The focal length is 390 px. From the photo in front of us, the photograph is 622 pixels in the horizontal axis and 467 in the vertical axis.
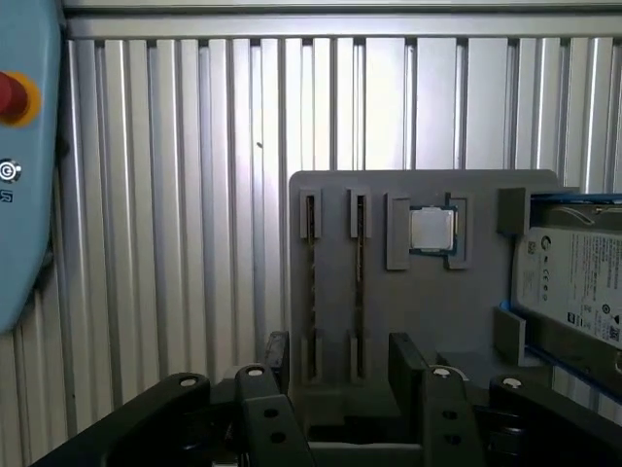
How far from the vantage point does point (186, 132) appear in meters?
0.295

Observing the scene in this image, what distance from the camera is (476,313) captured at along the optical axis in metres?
0.299

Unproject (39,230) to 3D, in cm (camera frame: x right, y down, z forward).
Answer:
(-19.4, -0.5, 27.0)

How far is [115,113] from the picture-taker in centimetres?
29.2

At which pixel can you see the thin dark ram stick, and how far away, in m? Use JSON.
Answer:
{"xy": [311, 283], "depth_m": 0.297}

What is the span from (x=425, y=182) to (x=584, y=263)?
0.381 ft

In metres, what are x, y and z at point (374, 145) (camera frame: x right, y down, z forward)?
(0.048, -0.071, 0.295)

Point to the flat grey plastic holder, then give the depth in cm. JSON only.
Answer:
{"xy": [466, 310], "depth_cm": 29.9}

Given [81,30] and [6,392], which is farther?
[6,392]

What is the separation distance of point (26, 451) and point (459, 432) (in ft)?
1.270

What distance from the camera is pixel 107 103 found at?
292 millimetres

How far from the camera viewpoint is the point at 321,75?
0.955 feet

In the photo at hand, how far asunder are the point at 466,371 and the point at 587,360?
3.10 inches

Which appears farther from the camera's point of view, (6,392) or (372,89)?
(6,392)

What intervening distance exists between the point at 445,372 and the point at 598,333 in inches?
6.06

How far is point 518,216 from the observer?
26.4 centimetres

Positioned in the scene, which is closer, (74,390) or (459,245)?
(459,245)

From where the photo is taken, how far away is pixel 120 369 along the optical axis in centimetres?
31.1

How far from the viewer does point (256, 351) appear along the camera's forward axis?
1.010 feet
